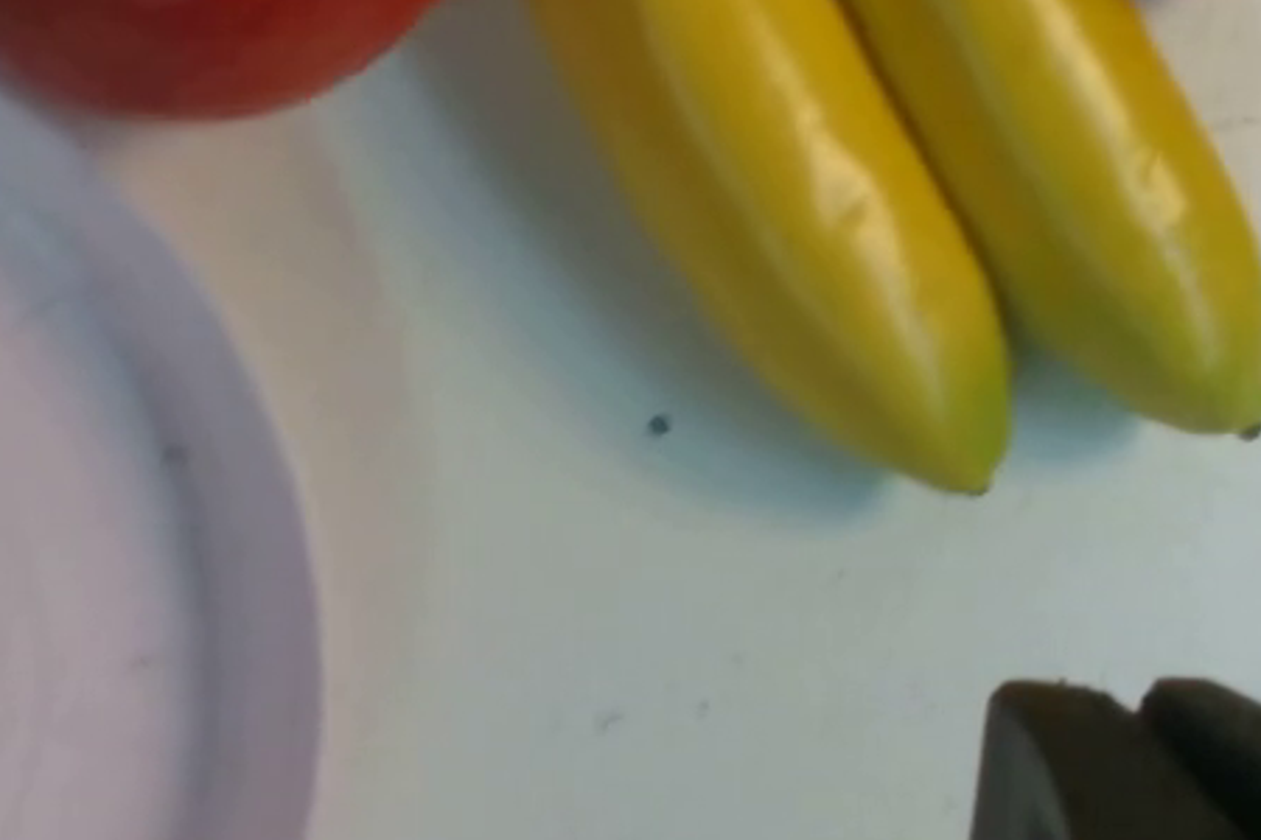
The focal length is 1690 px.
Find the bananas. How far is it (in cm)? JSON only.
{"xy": [850, 183], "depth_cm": 23.1}
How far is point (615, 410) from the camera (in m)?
0.265
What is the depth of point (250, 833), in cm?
25.0
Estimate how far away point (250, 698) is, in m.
0.255
